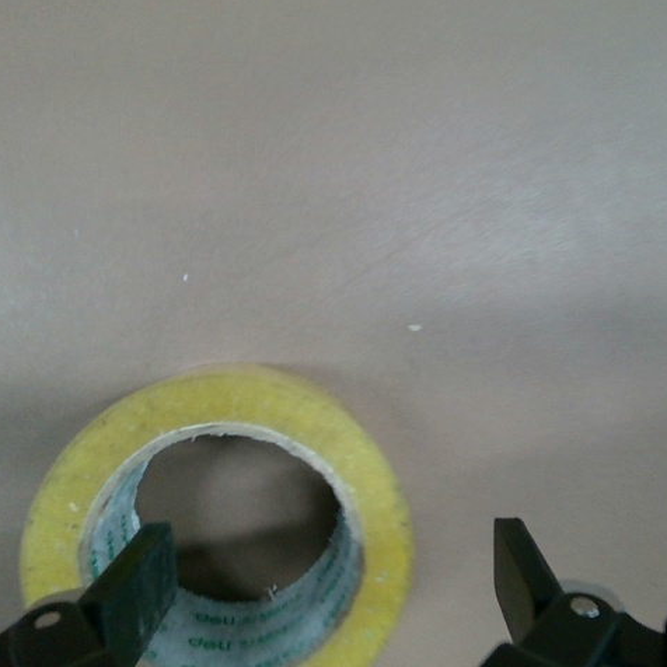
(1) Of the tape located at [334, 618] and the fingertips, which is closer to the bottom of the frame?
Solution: the tape located at [334, 618]
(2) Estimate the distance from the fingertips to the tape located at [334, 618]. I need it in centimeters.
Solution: 3.0
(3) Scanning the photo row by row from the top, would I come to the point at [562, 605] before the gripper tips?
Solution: no
